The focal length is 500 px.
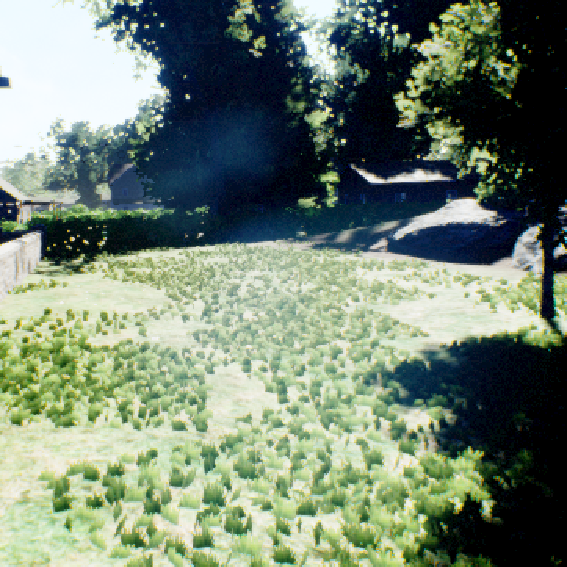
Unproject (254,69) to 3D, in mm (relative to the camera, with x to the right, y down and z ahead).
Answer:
(-1984, -14283, 32086)

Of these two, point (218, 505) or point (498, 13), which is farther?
point (498, 13)

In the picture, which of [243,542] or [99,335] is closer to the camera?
[243,542]

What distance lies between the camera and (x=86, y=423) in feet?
10.8

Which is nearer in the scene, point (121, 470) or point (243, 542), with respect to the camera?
point (243, 542)

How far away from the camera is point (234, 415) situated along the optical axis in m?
3.80

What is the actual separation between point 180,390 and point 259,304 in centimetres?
355

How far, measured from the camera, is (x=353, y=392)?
4.35m

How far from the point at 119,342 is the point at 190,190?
26980 millimetres

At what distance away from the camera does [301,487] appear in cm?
287

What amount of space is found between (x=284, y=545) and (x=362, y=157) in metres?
66.6

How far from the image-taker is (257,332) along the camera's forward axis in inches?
242

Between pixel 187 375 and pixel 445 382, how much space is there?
7.25 ft

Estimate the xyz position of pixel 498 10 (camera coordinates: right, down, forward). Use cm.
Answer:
(245, -317, 587)

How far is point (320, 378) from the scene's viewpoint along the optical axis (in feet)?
14.7

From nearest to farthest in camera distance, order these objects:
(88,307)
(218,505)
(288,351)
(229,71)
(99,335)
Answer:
(218,505) → (288,351) → (99,335) → (88,307) → (229,71)

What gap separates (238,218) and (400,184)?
2583 cm

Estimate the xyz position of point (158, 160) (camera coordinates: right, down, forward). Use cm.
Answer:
(-827, -817, 3162)

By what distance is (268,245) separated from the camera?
58.5ft

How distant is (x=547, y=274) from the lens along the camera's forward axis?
6674 mm

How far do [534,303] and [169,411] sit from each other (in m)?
5.61

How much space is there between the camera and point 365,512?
8.63ft

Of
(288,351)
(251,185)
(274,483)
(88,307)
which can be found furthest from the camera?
(251,185)
